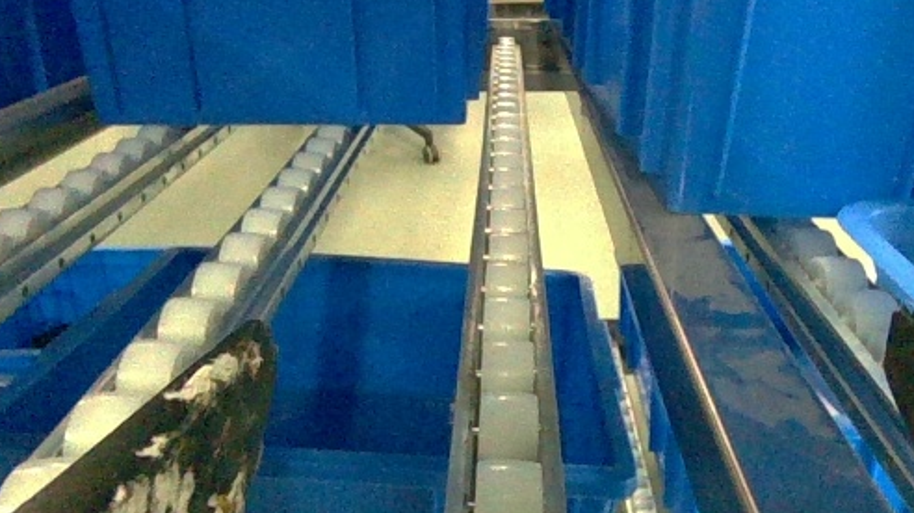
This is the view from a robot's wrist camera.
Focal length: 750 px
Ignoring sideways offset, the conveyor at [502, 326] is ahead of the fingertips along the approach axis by 18.3 cm.
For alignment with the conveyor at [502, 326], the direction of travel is left.
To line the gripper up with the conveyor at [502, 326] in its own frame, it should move 1.9 cm left and 16.2 cm down.
